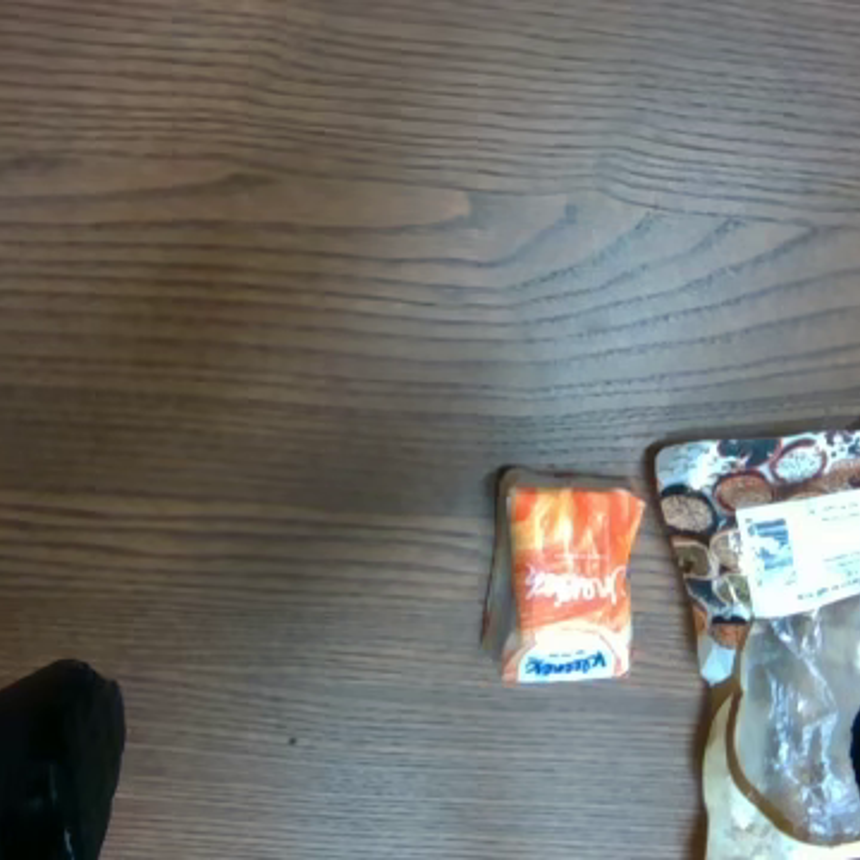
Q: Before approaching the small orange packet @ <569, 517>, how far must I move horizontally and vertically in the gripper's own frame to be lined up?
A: Right: 3.2 cm, then down: 7.7 cm.
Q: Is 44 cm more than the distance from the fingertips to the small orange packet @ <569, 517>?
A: Yes.
